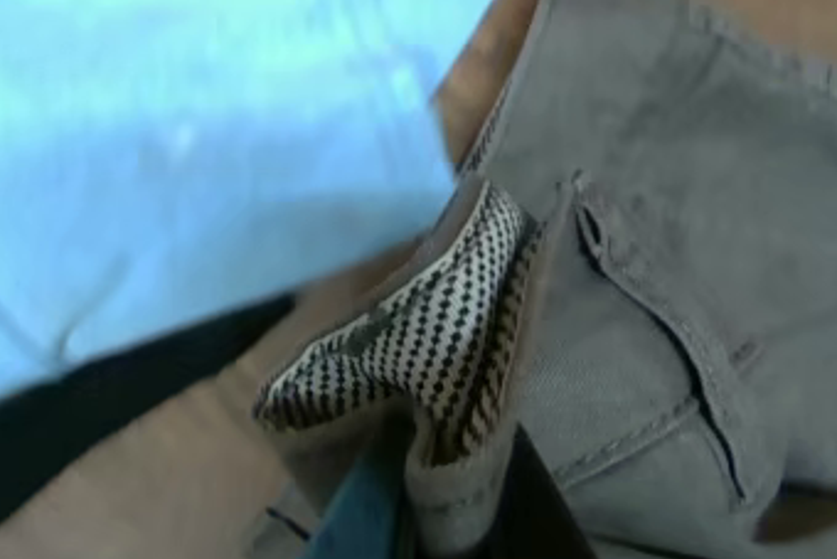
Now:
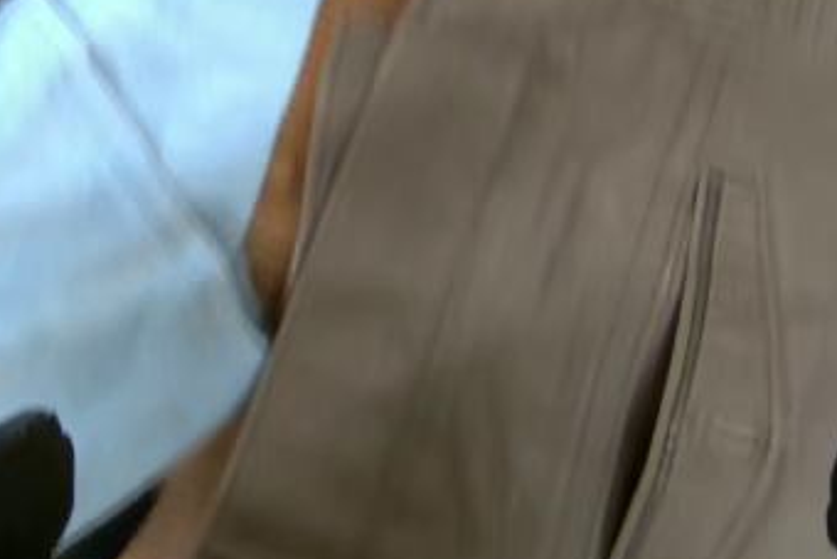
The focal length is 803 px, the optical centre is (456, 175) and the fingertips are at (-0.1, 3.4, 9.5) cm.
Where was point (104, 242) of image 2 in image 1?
[315, 49]
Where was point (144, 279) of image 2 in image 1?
[345, 92]
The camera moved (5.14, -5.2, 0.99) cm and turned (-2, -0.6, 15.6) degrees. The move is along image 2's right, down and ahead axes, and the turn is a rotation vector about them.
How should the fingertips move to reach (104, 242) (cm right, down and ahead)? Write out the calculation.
Match in image 1: (315, 49)
Lens distortion: small
Without the rotation = (315, 49) rotated by (2, 0.6, -15.6) degrees = (290, 62)
Disparity in x = 290 - 104 = 186 px
Pixels from centre = 290 - 456 = -166 px
Depth = (focal length × move right - pixels from centre × move ahead) / disparity = (803 × 5.14 - (-166) × 0.99) / 186 = (4127.42 - (-164.34)) / 186 = 4291.76 / 186 = 23.1 cm
Right of the camera = (x - centre x) × depth / focal length = (104 - 456) × 23.1 / 803 = -10.1 cm
Down from the camera = (y - centre y) × depth / focal length = (242 - 175) × 23.1 / 803 = 1.9 cm
From the fingertips = (right, down, depth) - fingertips = (-10.1, 1.9, 23.1) - (-0.1, 3.4, 9.5) = (-10.0, -1.5, 13.6) cm
Would closing now pinch that exact spot? no
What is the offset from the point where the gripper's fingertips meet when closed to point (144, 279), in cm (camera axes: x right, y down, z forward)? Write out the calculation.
Match in image 1: (345, 92)
Lens distortion: small
Without the rotation = (345, 92) rotated by (2, 0.6, -15.6) degrees = (331, 96)
Disparity in x = 331 - 144 = 187 px
Pixels from centre = 331 - 456 = -125 px
Depth = (focal length × move right - pixels from centre × move ahead) / disparity = (803 × 5.14 - (-125) × 0.99) / 187 = (4127.42 - (-123.75)) / 187 = 4251.17 / 187 = 22.7 cm
Right of the camera = (x - centre x) × depth / focal length = (144 - 456) × 22.7 / 803 = -8.8 cm
Down from the camera = (y - centre y) × depth / focal length = (279 - 175) × 22.7 / 803 = 2.9 cm
From the fingertips = (right, down, depth) - fingertips = (-8.8, 2.9, 22.7) - (-0.1, 3.4, 9.5) = (-8.7, -0.5, 13.2) cm
Would closing now pinch that exact spot? no
